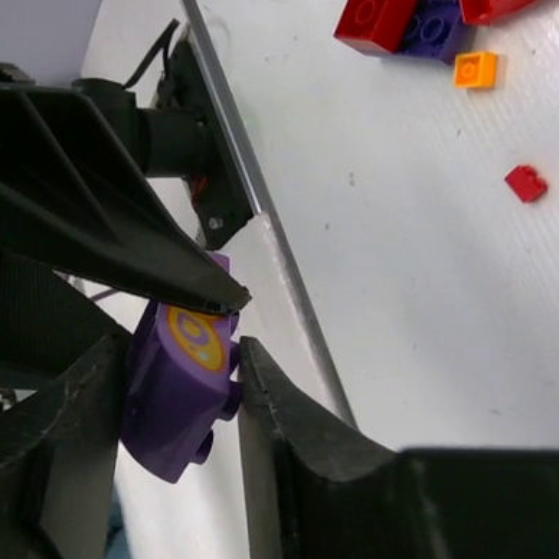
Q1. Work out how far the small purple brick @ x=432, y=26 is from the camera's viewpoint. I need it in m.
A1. 0.295 m

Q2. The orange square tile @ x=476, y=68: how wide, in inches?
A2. 0.8 in

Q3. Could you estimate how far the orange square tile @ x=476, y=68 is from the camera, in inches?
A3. 10.9 in

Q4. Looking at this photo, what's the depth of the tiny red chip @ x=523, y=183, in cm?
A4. 26.5 cm

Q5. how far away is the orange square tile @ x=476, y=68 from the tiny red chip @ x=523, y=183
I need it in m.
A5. 0.062 m

